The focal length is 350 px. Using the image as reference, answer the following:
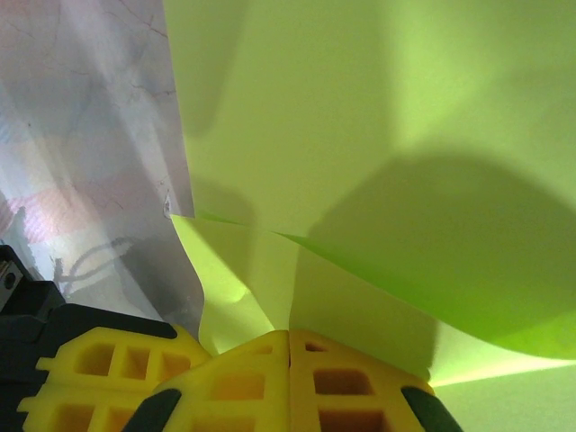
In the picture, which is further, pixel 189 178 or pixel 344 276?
pixel 189 178

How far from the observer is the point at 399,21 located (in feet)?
0.166

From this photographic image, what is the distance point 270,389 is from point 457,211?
44mm

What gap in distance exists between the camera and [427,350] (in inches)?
2.53

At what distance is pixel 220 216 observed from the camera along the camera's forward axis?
0.311ft

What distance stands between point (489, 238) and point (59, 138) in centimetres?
18.3

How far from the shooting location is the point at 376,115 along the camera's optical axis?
57 millimetres

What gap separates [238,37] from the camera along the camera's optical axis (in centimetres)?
7.1

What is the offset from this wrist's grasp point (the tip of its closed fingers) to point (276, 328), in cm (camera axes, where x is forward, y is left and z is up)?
(0.2, 0.3, 0.5)

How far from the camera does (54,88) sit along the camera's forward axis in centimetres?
15.1

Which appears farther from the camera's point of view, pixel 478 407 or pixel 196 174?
pixel 196 174

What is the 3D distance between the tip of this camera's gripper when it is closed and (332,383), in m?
0.022

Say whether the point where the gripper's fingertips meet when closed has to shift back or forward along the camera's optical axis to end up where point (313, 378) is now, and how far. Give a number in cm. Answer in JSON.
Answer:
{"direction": "back", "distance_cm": 2.4}

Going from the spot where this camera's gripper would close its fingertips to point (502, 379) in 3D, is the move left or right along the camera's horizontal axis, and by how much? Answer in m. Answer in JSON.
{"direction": "right", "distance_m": 0.035}

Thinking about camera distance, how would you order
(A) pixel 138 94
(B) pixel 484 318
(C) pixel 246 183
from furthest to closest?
1. (A) pixel 138 94
2. (C) pixel 246 183
3. (B) pixel 484 318

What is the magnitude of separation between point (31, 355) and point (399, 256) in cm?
10.5

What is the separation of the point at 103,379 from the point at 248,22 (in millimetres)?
103

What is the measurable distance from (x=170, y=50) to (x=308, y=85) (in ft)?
0.145

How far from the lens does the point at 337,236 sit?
0.070 meters

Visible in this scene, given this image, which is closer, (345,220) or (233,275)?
(345,220)

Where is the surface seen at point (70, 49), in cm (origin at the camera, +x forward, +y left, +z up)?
(12.7, 7.7, 6.1)

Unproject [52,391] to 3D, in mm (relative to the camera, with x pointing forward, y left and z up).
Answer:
(96, 63, -48)

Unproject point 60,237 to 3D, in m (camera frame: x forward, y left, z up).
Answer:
(0.228, 0.145, -0.013)

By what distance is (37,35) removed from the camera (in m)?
0.144

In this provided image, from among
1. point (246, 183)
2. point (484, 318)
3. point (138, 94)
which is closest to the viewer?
point (484, 318)

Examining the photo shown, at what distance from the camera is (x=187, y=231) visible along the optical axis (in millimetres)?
105
